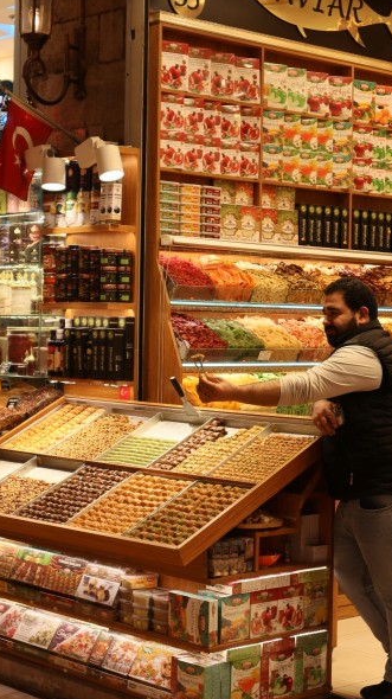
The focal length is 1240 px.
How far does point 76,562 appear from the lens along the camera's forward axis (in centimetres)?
596

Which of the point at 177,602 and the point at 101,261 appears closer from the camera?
the point at 177,602

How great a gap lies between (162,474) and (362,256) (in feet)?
11.1

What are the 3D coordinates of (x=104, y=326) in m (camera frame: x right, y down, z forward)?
(-0.54, -0.14, 7.29)

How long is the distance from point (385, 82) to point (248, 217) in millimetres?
1881

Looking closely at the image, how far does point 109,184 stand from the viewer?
722cm

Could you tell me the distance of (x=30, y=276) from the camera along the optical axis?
7.70 m

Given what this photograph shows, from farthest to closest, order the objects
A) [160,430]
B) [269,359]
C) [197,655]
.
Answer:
[269,359], [160,430], [197,655]

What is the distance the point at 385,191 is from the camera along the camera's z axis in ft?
29.2

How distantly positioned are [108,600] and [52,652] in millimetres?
504

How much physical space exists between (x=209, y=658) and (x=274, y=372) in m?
2.95

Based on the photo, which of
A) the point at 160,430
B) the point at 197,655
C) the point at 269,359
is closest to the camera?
the point at 197,655

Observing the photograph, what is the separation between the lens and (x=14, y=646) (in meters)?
6.17

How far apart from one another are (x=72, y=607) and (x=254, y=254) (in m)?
3.02

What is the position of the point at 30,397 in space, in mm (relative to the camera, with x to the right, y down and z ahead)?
(-1003, 290, 7525)

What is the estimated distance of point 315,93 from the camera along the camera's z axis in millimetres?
8445

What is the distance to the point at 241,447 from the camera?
5.70m

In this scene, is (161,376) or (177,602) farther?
(161,376)

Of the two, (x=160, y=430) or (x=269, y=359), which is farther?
(x=269, y=359)

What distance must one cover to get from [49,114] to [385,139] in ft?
8.11

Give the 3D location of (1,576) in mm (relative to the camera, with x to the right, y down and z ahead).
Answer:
(-987, 1153, 6354)

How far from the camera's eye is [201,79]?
7662 mm

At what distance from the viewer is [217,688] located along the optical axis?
5112mm
